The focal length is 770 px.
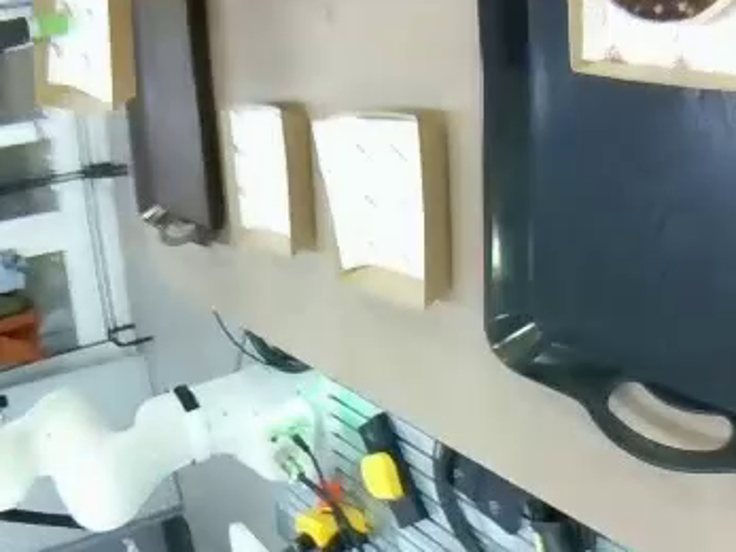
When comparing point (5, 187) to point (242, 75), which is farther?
point (5, 187)

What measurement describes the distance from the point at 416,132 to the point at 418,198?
0.158 ft

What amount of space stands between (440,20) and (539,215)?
161 millimetres

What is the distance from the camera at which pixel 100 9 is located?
59.4 centimetres

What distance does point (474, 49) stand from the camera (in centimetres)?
50.8

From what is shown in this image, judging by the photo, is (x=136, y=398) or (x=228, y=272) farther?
(x=136, y=398)

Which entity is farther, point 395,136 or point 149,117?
point 149,117

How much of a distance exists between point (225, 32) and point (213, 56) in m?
0.05

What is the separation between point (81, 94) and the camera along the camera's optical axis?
2.083 ft

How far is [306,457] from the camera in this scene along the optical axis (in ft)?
3.62

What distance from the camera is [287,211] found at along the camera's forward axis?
2.442 feet

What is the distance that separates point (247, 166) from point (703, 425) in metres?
0.54

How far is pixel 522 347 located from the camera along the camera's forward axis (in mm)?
496

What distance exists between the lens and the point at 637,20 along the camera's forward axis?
350mm

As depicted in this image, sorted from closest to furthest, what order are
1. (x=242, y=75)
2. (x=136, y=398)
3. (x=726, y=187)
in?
(x=726, y=187) < (x=242, y=75) < (x=136, y=398)

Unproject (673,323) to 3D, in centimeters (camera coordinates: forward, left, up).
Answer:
(41.0, -17.2, -2.4)

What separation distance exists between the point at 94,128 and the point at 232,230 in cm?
343.2

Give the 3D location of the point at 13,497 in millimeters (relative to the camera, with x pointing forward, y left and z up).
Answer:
(908, 467, -282)

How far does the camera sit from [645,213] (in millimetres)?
413

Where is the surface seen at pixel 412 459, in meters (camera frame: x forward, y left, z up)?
(0.932, -0.056, -0.226)

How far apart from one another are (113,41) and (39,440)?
0.59m

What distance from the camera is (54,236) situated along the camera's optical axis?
13.050 feet

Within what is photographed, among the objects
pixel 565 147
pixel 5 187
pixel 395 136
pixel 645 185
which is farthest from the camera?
pixel 5 187
